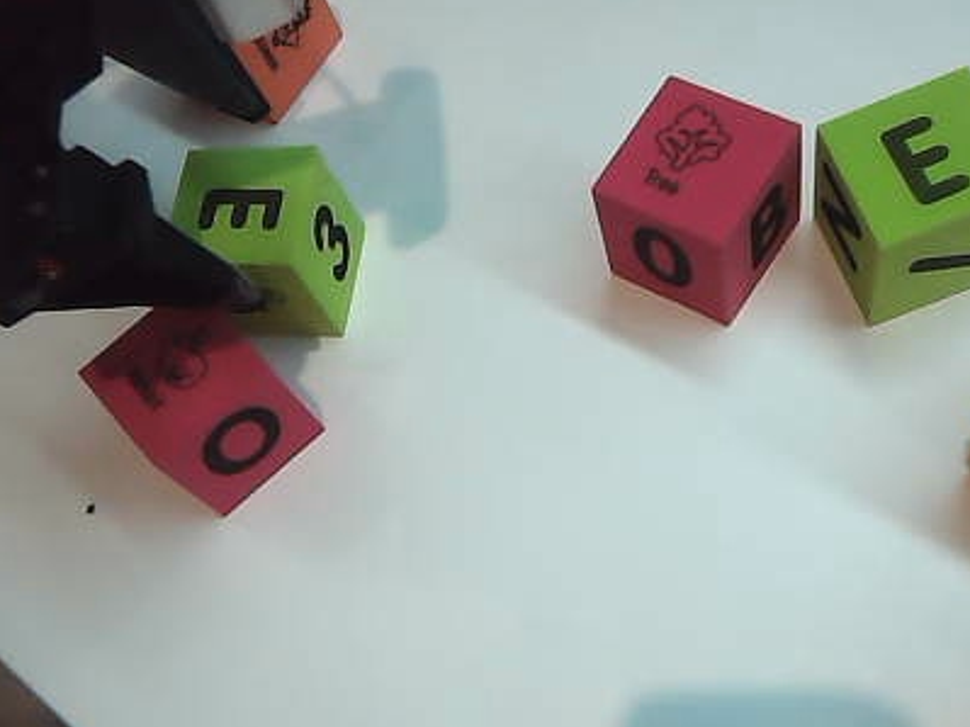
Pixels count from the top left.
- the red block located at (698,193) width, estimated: 0.069 metres
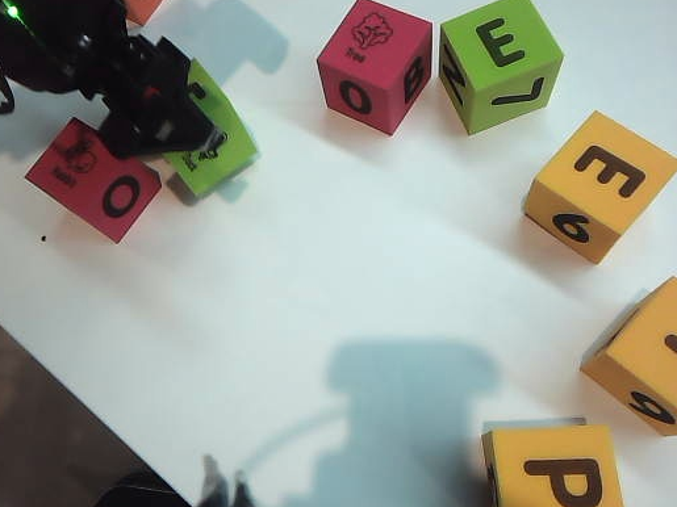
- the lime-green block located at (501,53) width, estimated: 0.069 metres
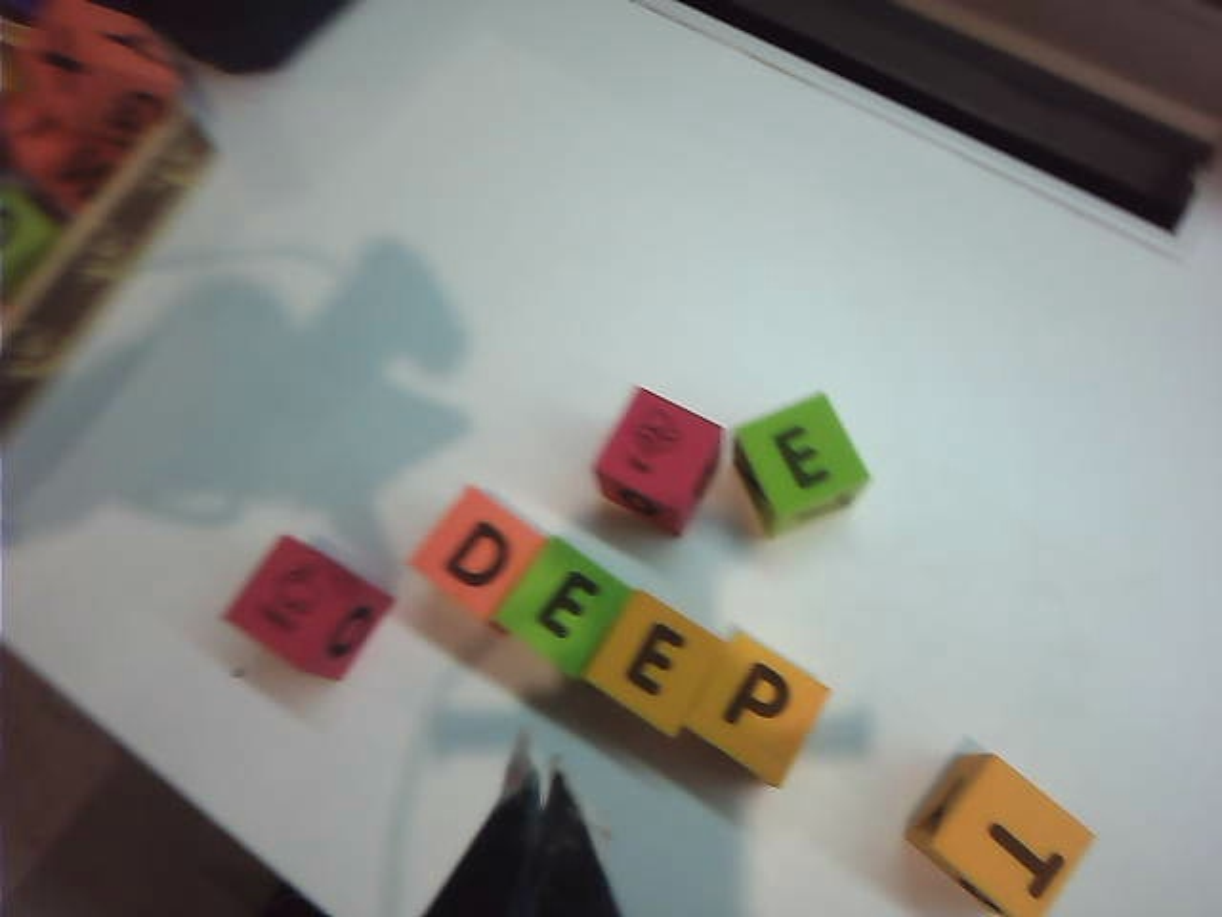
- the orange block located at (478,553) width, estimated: 0.050 metres
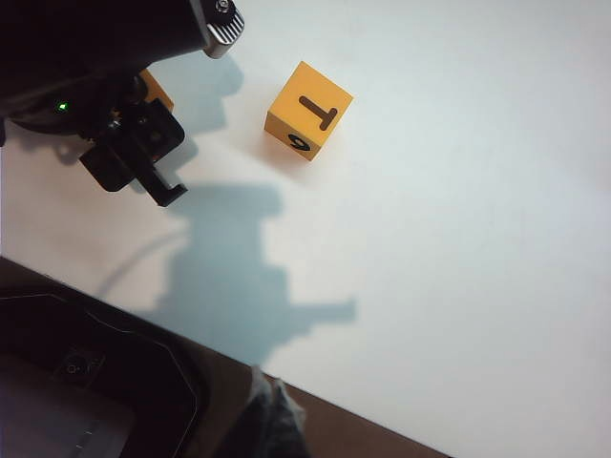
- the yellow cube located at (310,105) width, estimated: 0.050 metres
